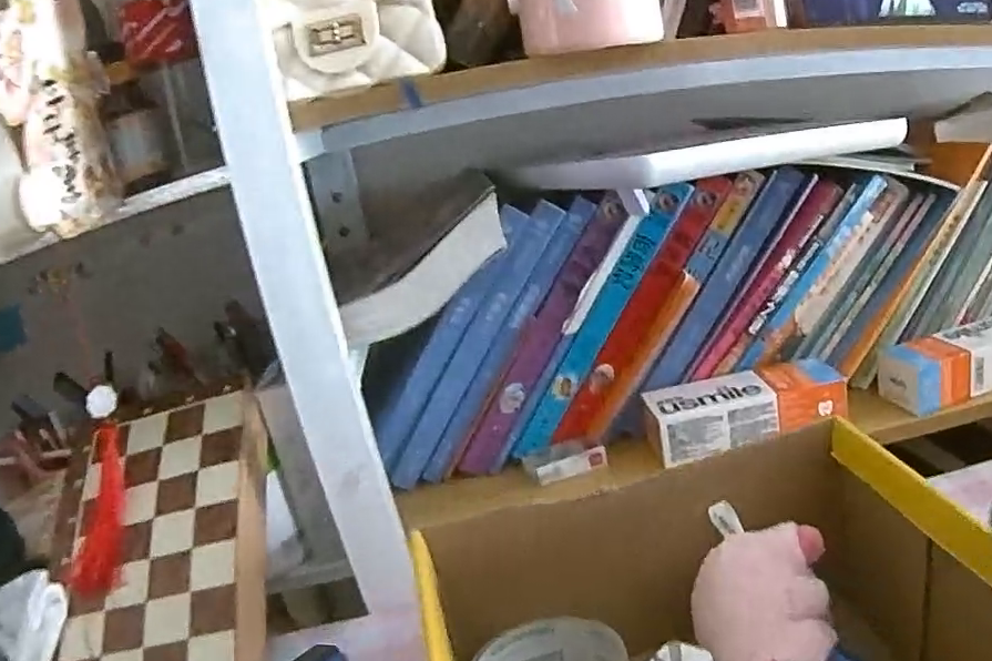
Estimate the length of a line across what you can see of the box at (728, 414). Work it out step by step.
True size ~ 15.2 cm
Endpoints: (646, 433), (846, 389)
Size in pixels = sqrt((846 - 646)**2 + (433 - 389)**2) = 205 px
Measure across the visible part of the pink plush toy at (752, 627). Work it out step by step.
True size ~ 6.7 cm
Endpoints: (695, 635), (828, 617)
Size in pixels = sqrt((828 - 695)**2 + (635 - 617)**2) = 134 px
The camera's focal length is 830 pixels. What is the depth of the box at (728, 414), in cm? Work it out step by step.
Distance from the camera = focal length * true size / size in pixels = 830 * 15.2 / 205 = 61.5 cm
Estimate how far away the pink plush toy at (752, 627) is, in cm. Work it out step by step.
Distance from the camera = focal length * true size / size in pixels = 830 * 6.7 / 134 = 41.5 cm
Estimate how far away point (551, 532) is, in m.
0.42
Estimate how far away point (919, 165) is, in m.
0.64
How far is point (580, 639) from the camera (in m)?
0.43
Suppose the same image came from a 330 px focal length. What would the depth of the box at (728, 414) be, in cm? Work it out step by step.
Distance from the camera = focal length * true size / size in pixels = 330 * 15.2 / 205 = 24.5 cm
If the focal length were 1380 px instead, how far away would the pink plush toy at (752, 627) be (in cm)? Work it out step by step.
Distance from the camera = focal length * true size / size in pixels = 1380 * 6.7 / 134 = 69.0 cm
